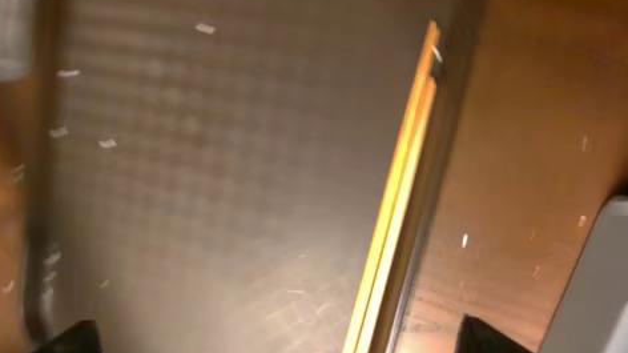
How much is the distance from pixel x=76, y=55 to pixel x=426, y=103 (centimeters)? Return JSON. Answer: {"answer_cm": 25.9}
Is pixel x=20, y=343 nearer the camera than pixel x=426, y=103 is? Return JSON. Answer: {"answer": false}
Of pixel x=434, y=336 and pixel x=76, y=55, which has the smaller depth? Return JSON. Answer: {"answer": "pixel x=434, y=336"}
Give the 3D distance separating pixel x=470, y=191 and pixel x=407, y=349. (Unit: centimeters) Return JSON. Answer: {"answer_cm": 10.8}
